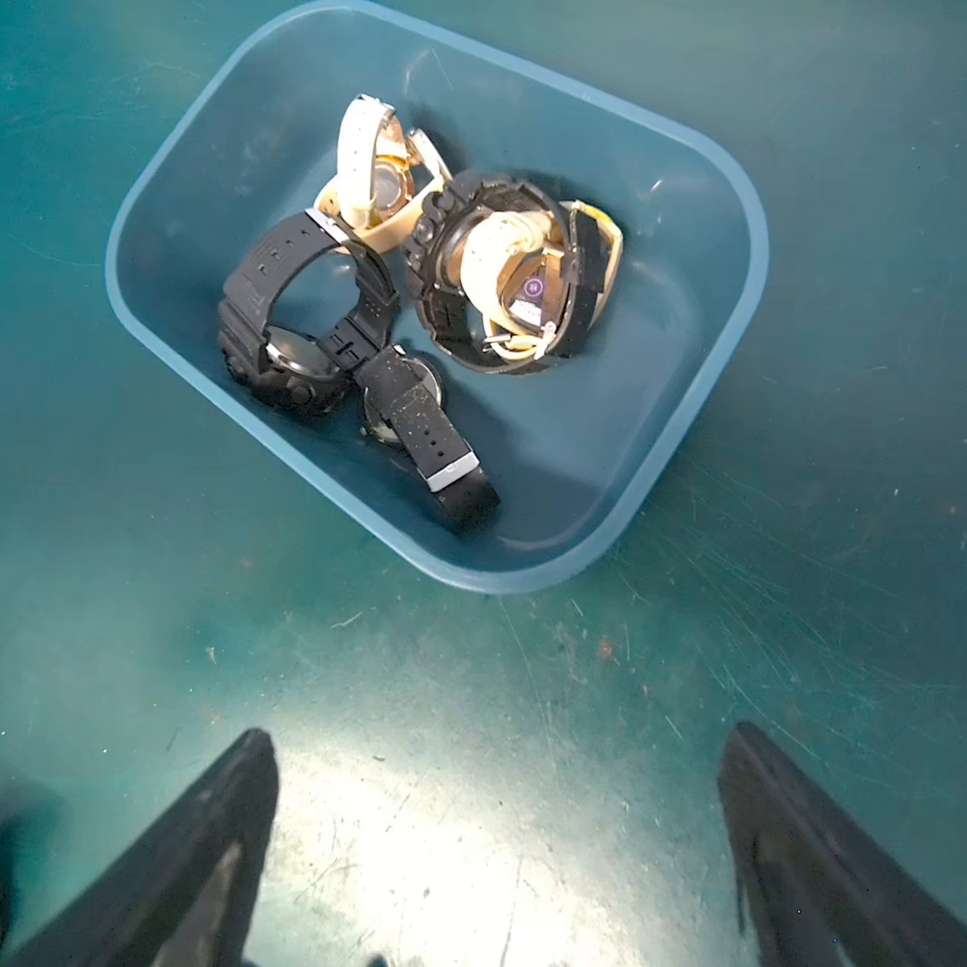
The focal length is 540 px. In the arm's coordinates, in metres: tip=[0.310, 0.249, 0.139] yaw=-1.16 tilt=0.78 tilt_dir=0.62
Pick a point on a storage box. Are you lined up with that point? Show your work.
Storage box: at (649, 378)
Spot straight below the gripper: (561, 705)
Error right in the image ≈ 0.042 m
Error up in the image ≈ 0.124 m
Image right, in the arm's axes = (cos(yaw), sin(yaw)) = (cos(-1.16), sin(-1.16)) = (0.399, -0.917)
Image up, in the arm's axes = (-sin(yaw), cos(yaw)) = (0.917, 0.399)
Move = error right · image right + error up · image up = 0.042 · (0.399, -0.917) + 0.124 · (0.917, 0.399) = (0.130, 0.011) m
Goal = tip + move = (0.310, 0.249) + (0.130, 0.011) = (0.440, 0.260) m
Length of the move = √(0.130² + 0.011²) = 0.130 m
Lined up (within 0.02 m)? 0.130 ≥ 0.02, so no
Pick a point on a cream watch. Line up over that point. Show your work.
Cream watch: at (382, 183)
Spot straight below the gripper: (561, 705)
Error right in the image ≈ -0.069 m
Error up in the image ≈ 0.205 m
Image right, in the arm's axes = (cos(yaw), sin(yaw)) = (cos(-1.16), sin(-1.16)) = (0.399, -0.917)
Image up, in the arm's axes = (-sin(yaw), cos(yaw)) = (0.917, 0.399)
Move = error right · image right + error up · image up = -0.069 · (0.399, -0.917) + 0.205 · (0.917, 0.399) = (0.160, 0.145) m
Goal = tip + move = (0.310, 0.249) + (0.160, 0.145) = (0.470, 0.394) m
Length of the move = √(0.160² + 0.145²) = 0.216 m
Lined up before moving (within 0.02 m)? 0.216 ≥ 0.02, so no
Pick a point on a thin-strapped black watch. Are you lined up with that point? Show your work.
Thin-strapped black watch: at (431, 434)
Spot straight below the gripper: (561, 705)
Error right in the image ≈ -0.048 m
Error up in the image ≈ 0.098 m
Image right, in the arm's axes = (cos(yaw), sin(yaw)) = (cos(-1.16), sin(-1.16)) = (0.399, -0.917)
Image up, in the arm's axes = (-sin(yaw), cos(yaw)) = (0.917, 0.399)
Move = error right · image right + error up · image up = -0.048 · (0.399, -0.917) + 0.098 · (0.917, 0.399) = (0.071, 0.083) m
Goal = tip + move = (0.310, 0.249) + (0.071, 0.083) = (0.381, 0.332) m
Length of the move = √(0.071² + 0.083²) = 0.109 m
Lined up (within 0.02 m)? 0.109 ≥ 0.02, so no
